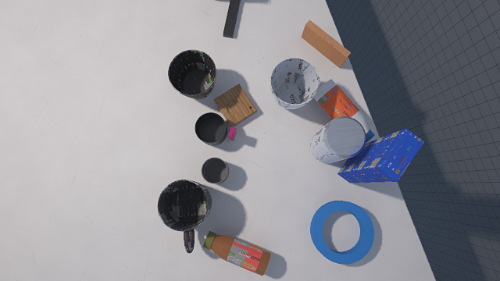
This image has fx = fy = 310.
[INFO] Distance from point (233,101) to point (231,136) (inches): 3 in
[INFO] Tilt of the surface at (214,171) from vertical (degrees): 90°
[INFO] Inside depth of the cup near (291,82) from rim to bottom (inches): 3 in
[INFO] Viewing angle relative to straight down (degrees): 8°
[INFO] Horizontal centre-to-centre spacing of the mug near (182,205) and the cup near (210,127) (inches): 6 in
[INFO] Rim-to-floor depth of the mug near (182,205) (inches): 3 in
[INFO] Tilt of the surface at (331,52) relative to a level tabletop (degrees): 90°
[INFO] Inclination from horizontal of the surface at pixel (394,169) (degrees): 0°
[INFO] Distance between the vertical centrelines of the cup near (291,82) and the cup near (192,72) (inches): 7 in
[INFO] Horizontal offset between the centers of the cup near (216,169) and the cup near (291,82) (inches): 8 in
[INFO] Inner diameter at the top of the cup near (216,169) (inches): 2 in
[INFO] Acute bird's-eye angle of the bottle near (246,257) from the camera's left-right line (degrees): 22°
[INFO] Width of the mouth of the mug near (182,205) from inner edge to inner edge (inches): 3 in
